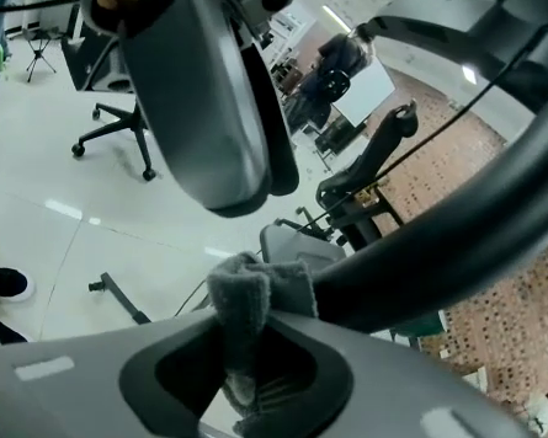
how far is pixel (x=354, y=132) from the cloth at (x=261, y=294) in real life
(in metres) I'd say 3.978 metres.
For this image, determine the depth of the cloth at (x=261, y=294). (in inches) The camera is 3.3 inches from the cloth at (x=261, y=294).
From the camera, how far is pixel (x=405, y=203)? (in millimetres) Somewhere near 2669 millimetres.
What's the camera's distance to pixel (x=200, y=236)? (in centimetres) 88.7 centimetres or so.
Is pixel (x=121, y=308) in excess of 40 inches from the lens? nope
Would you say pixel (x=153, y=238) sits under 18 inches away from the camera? nope
